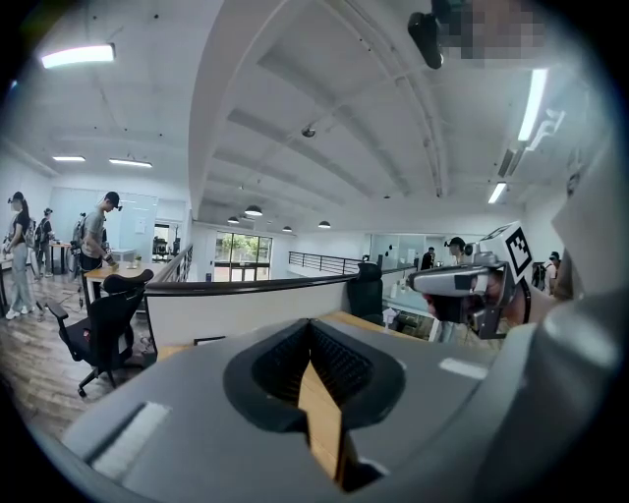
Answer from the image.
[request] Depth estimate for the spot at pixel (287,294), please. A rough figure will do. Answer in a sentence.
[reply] The distance from the camera to the spot at pixel (287,294) is 87 centimetres.
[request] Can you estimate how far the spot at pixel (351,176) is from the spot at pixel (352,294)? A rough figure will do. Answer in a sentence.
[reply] The 3D distance between the spot at pixel (352,294) and the spot at pixel (351,176) comes to 446 centimetres.
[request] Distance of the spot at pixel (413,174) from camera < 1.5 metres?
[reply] Nope
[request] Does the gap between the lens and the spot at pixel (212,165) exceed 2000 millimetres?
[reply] Yep
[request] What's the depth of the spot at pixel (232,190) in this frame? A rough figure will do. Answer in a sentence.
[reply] Relative to the camera, the spot at pixel (232,190) sits at a depth of 534 centimetres.
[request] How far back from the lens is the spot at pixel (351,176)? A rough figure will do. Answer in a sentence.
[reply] The camera is separated from the spot at pixel (351,176) by 455 centimetres.
